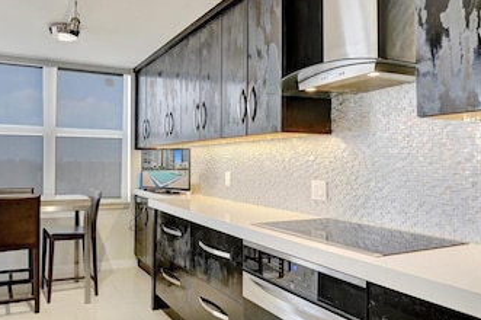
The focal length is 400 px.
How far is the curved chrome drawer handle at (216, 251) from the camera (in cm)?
228.9
